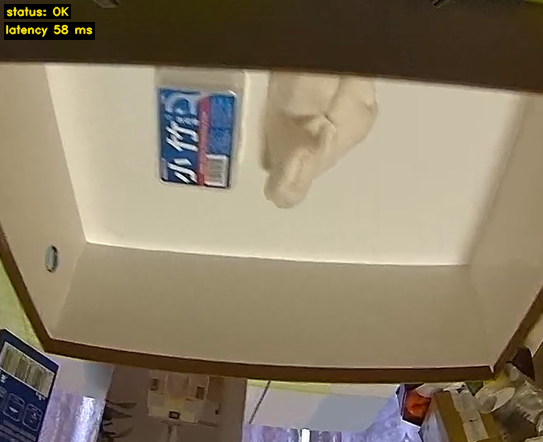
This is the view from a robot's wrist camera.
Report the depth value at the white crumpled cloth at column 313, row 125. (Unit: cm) 29 centimeters
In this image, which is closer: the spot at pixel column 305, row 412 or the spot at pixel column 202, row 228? the spot at pixel column 202, row 228
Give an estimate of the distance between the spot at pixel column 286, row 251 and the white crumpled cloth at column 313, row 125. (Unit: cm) 17 centimeters
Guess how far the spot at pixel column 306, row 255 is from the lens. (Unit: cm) 44 centimeters
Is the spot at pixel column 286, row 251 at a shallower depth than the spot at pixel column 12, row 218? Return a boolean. false
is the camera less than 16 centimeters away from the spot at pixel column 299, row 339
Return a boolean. false
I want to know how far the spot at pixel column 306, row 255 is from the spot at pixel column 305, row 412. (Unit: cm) 30 centimeters
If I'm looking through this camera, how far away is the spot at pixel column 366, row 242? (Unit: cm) 43 centimeters
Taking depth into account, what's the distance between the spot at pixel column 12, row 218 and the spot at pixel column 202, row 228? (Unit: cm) 16 centimeters
